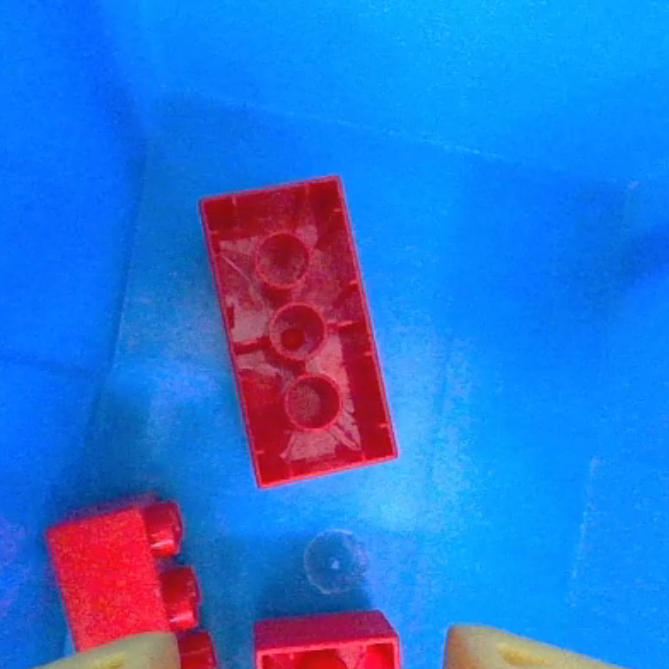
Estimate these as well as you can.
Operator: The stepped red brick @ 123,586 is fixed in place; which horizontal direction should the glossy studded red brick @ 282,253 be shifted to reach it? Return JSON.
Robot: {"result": "left"}
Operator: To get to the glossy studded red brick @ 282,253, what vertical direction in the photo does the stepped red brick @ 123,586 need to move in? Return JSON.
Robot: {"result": "up"}
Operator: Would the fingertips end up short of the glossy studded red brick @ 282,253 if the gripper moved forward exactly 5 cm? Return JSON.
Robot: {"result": true}
